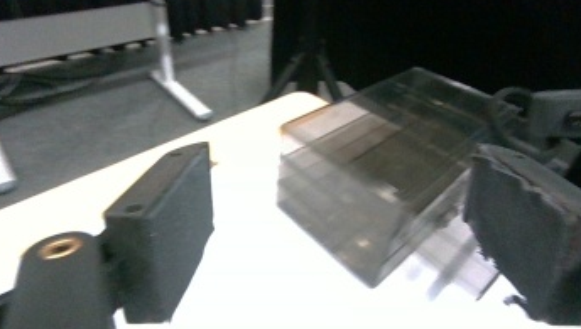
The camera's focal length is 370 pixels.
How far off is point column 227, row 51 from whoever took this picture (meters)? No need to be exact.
2.22 m
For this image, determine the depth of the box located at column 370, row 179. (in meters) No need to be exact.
0.28 m
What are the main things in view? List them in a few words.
Clear box, gripper fingers, table, dark curtains, grey floor
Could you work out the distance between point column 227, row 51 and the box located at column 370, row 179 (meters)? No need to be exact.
2.11 m
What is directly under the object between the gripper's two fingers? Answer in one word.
Table
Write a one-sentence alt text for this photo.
Two dark gripper fingers reach toward a see-through plastic box on a brightly lit table, with dark curtains behind.
